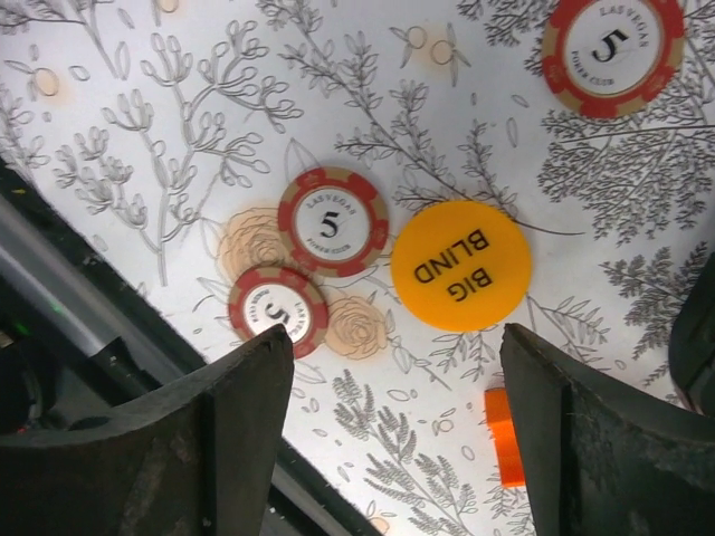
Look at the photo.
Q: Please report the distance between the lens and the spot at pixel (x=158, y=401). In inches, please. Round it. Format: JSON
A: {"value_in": 4}
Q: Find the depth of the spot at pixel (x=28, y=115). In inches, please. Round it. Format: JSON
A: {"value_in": 7}
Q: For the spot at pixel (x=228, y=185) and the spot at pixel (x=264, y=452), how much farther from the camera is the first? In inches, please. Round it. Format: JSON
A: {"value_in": 2}
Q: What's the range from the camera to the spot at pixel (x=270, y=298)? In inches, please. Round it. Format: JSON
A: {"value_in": 7}
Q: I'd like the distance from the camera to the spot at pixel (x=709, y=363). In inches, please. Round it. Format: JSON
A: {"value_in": 5}
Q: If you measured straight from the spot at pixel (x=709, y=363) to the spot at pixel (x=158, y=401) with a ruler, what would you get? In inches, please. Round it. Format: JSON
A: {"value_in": 6}
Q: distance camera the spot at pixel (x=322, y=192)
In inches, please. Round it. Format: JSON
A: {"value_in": 7}
